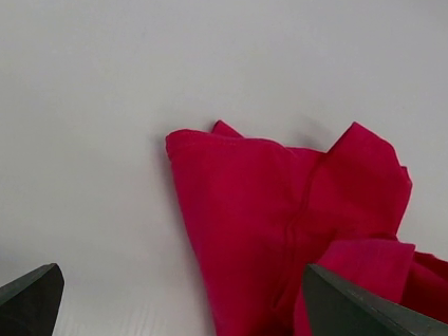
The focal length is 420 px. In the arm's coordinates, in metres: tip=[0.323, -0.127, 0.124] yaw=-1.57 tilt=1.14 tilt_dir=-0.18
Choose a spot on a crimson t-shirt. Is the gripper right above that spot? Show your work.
Crimson t-shirt: at (268, 230)
Where the gripper would land: (114, 291)
Offset right in the image ≈ 0.094 m
Offset up in the image ≈ 0.039 m
Image right, in the arm's axes = (cos(yaw), sin(yaw)) = (cos(-1.57), sin(-1.57)) = (0.001, -1.000)
Image up, in the arm's axes = (-sin(yaw), cos(yaw)) = (1.000, 0.001)
Move = offset right × image right + offset up × image up = 0.094 × (0.001, -1.000) + 0.039 × (1.000, 0.001) = (0.039, -0.094) m
New position = tip + move = (0.323, -0.127) + (0.039, -0.094) = (0.362, -0.221) m
Distance to move = √(0.039² + (-0.094)²) = 0.102 m
Lined up (within 0.02 m)? 0.102 ≥ 0.02, so no
